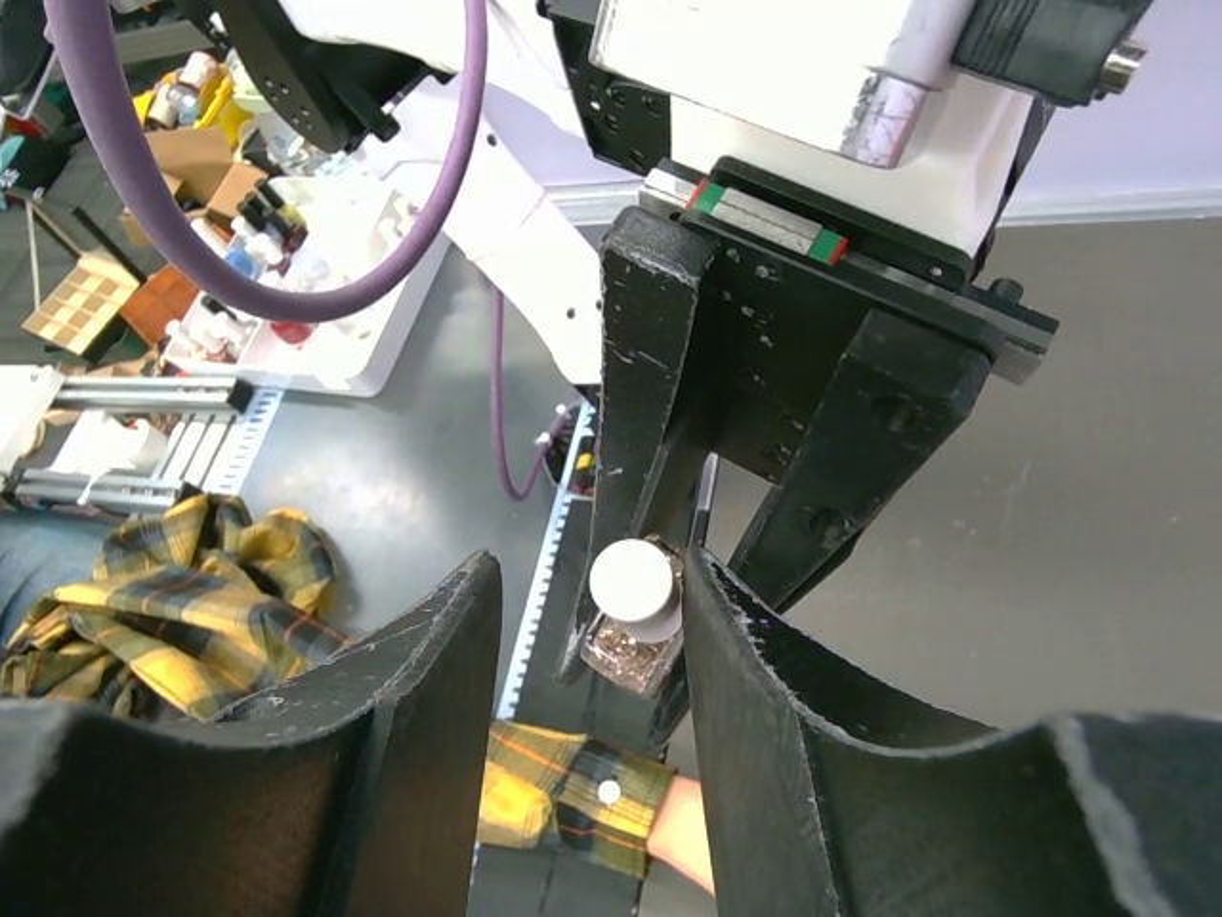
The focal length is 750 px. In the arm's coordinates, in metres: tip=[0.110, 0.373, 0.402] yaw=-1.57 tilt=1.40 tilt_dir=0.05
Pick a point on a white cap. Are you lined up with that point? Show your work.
White cap: at (634, 591)
Going straight down, the gripper lands at: (592, 566)
Offset right in the picture ≈ 0.010 m
Offset up in the picture ≈ -0.009 m
Picture right, in the arm's axes = (cos(yaw), sin(yaw)) = (cos(-1.57), sin(-1.57)) = (0.001, -1.000)
Picture up, in the arm's axes = (-sin(yaw), cos(yaw)) = (1.000, 0.001)
Move = offset right × picture right + offset up × picture up = 0.010 × (0.001, -1.000) + (-0.009) × (1.000, 0.001) = (-0.009, -0.010) m
New position = tip + move = (0.110, 0.373) + (-0.009, -0.010) = (0.101, 0.363) m
Distance to move = √((-0.009)² + (-0.010)²) = 0.013 m
Lined up (within 0.02 m)? 0.013 < 0.02, so yes
